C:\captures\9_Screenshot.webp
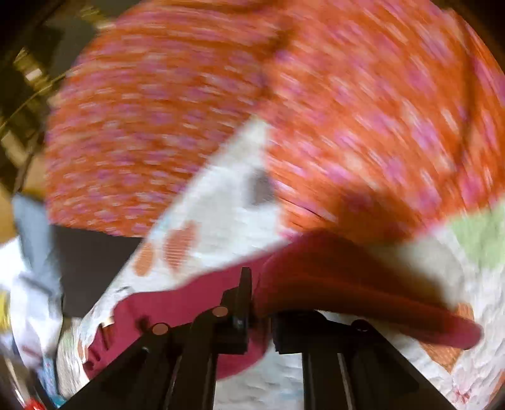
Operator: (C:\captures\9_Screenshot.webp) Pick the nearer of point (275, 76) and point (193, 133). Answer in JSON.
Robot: {"answer": "point (275, 76)"}
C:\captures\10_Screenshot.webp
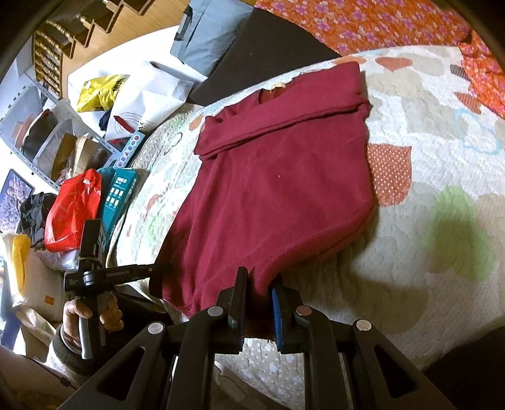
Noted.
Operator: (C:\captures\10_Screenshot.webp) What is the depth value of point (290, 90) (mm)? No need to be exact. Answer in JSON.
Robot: {"answer_mm": 324}
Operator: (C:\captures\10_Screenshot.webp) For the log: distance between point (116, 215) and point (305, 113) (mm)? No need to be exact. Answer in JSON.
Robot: {"answer_mm": 704}
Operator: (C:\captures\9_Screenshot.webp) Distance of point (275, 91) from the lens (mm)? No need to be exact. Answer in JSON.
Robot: {"answer_mm": 250}
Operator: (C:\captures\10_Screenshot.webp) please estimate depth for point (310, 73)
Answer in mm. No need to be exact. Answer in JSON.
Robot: {"answer_mm": 328}
